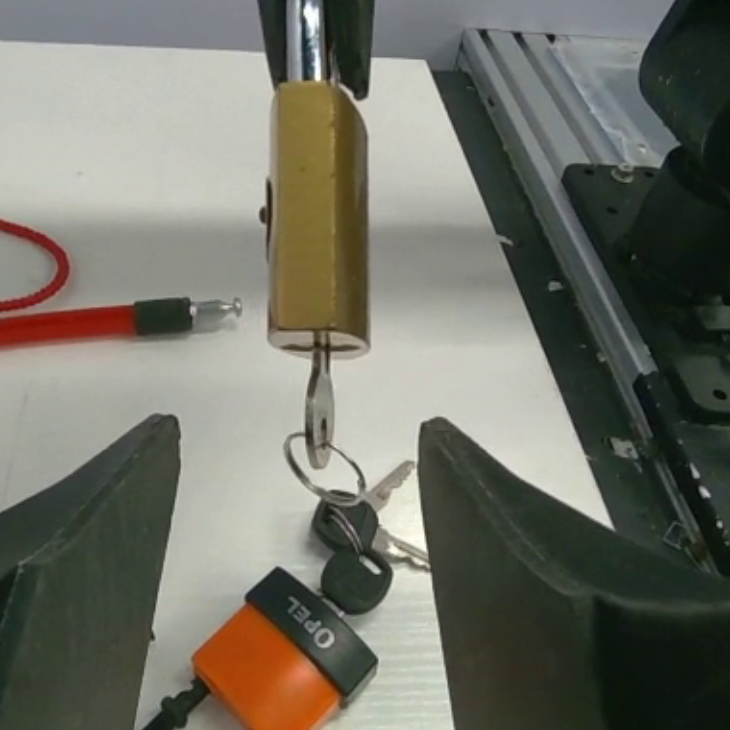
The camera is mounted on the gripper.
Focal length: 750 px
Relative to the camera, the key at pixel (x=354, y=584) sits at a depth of 252 millimetres.
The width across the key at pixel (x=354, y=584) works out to 24 millimetres.
